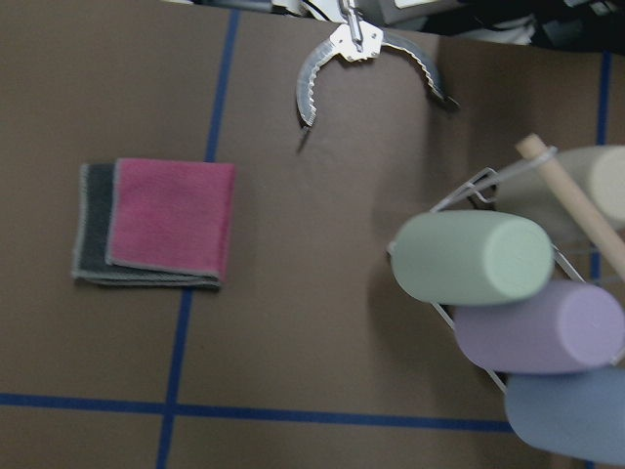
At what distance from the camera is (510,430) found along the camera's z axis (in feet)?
1.389

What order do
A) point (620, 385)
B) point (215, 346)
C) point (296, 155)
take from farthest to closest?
point (296, 155) > point (215, 346) > point (620, 385)

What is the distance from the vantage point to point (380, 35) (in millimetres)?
457

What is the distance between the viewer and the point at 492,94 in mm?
465

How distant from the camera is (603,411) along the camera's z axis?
0.954ft

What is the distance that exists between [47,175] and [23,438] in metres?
0.232

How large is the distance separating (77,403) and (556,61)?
575mm

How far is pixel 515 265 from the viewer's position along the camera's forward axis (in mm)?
280

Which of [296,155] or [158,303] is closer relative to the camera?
[158,303]

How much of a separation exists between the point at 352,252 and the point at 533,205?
6.36 inches

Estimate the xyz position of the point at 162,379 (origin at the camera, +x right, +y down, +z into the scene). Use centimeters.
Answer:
(-13.4, 13.1, 40.1)

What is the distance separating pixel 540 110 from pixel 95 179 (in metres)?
0.445

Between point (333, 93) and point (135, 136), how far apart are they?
0.645ft

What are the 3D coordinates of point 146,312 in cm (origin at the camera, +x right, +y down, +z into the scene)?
(-15.0, 7.2, 40.7)

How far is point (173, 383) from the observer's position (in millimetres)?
401

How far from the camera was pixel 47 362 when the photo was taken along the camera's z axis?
0.395m

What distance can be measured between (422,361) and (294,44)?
13.16 inches

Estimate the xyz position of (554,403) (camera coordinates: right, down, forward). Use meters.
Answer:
(0.172, 0.122, 0.321)

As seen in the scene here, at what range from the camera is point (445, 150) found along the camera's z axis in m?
0.453

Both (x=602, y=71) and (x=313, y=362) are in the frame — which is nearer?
(x=313, y=362)

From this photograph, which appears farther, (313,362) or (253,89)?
(253,89)

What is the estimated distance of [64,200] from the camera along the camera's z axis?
0.415m

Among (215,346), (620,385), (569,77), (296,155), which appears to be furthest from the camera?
(569,77)
